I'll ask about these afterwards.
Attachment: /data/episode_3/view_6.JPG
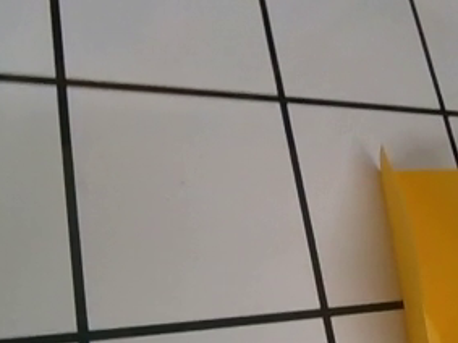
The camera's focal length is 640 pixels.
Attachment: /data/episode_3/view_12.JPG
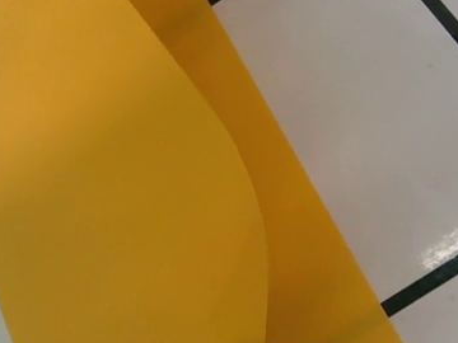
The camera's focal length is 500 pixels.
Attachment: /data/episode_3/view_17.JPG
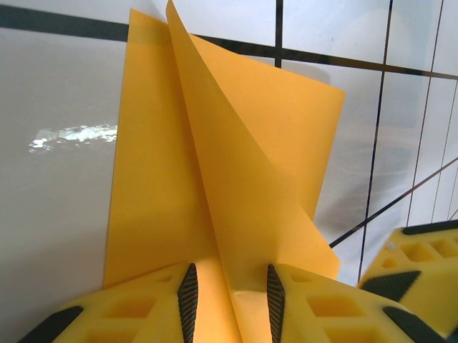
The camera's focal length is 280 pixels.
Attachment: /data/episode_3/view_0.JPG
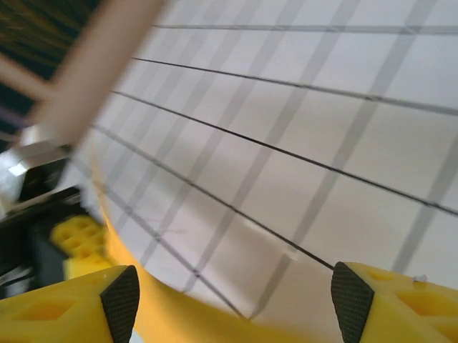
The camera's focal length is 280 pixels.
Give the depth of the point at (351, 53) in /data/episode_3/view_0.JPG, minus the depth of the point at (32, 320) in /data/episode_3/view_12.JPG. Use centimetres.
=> 24.1 cm
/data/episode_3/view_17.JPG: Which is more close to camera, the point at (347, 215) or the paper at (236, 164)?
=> the paper at (236, 164)
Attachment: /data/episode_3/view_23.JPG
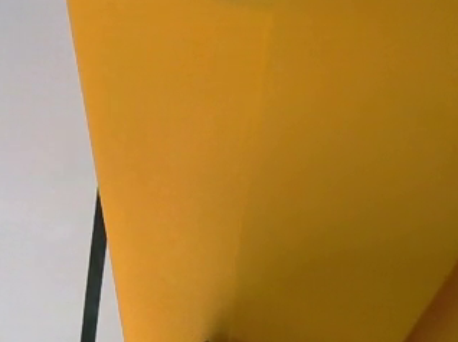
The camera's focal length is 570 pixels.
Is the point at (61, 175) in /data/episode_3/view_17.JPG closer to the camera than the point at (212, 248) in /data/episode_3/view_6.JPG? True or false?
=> true
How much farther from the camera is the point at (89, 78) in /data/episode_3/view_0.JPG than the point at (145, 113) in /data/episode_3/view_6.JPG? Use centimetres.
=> 44.3 cm
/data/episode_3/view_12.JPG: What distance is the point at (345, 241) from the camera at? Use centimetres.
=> 12.6 cm
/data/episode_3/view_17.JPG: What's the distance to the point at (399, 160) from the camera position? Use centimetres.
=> 21.7 cm
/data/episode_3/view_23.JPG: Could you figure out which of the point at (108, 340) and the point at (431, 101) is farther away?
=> the point at (108, 340)
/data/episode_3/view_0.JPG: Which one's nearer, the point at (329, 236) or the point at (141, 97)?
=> the point at (329, 236)
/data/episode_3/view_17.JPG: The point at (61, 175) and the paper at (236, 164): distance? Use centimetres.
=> 4.7 cm
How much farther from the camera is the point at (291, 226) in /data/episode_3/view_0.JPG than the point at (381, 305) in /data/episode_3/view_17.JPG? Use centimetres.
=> 27.2 cm
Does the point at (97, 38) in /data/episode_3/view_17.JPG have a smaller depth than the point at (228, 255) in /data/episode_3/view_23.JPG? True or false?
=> true
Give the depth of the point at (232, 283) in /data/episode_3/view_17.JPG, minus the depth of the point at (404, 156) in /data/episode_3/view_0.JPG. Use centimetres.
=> -19.3 cm
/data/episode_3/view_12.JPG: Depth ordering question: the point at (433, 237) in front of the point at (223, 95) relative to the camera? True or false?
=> true
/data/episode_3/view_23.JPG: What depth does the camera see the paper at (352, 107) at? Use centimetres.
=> 7.2 cm
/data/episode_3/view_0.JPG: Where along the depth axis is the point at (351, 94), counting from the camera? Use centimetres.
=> 35.8 cm
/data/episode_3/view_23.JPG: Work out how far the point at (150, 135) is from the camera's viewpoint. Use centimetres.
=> 9.4 cm
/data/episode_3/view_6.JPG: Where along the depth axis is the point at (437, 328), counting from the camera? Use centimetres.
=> 24.9 cm
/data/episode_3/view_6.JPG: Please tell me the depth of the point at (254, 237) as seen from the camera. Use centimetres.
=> 26.3 cm
